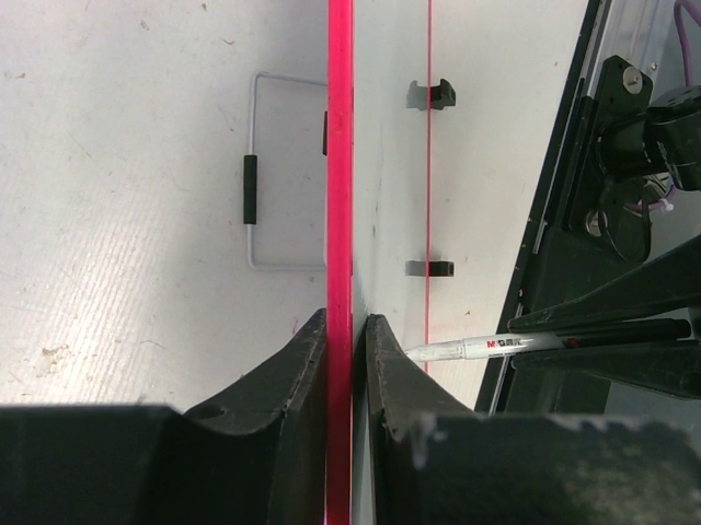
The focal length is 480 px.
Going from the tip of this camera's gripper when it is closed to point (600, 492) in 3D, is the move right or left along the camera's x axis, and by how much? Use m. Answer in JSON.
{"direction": "right", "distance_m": 0.016}

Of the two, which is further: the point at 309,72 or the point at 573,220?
the point at 573,220

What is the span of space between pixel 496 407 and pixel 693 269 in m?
0.342

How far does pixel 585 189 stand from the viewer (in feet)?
1.589

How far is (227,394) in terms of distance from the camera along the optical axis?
0.278 ft

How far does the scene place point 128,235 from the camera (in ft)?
1.118

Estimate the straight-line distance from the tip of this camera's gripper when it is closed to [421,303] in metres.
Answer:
0.279

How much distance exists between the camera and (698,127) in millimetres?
370

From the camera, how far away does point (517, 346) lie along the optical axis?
210 millimetres

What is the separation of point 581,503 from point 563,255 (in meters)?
0.498

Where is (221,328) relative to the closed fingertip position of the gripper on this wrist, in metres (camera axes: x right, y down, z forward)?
(-0.098, 0.032, 0.216)

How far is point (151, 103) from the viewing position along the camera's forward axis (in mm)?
344

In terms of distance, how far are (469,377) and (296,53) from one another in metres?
0.325

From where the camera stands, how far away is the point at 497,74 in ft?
1.476

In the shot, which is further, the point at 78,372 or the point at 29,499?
the point at 78,372

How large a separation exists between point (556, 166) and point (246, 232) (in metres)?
0.320

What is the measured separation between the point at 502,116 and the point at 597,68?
0.139 m

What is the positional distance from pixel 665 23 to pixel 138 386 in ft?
2.159

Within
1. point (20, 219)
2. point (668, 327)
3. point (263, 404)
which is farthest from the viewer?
point (20, 219)

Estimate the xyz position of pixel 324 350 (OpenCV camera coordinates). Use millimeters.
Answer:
(-6, 21, 113)

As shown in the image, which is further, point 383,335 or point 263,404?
point 383,335

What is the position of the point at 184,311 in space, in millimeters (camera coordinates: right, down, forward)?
(-122, 36, 355)

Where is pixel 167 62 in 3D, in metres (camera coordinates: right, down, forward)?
(-0.132, -0.144, 0.347)

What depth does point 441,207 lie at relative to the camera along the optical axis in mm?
431

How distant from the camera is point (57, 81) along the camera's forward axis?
323 millimetres

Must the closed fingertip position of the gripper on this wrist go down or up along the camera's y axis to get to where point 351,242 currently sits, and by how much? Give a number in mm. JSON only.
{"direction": "up", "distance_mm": 24}

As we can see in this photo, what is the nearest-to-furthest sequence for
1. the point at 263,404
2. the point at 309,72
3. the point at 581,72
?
1. the point at 263,404
2. the point at 309,72
3. the point at 581,72
